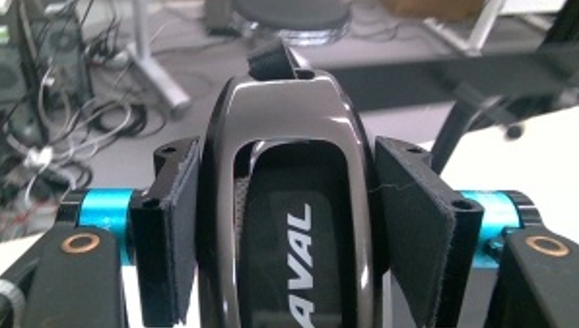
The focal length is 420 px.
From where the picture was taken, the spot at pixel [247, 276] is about 0.091 m away.
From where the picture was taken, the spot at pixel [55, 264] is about 0.062 m away.
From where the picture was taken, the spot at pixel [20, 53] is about 1.112 m away.
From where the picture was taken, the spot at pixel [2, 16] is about 1.157 m away.
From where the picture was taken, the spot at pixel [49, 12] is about 1.250 m away.
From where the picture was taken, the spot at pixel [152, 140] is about 1.395 m away.
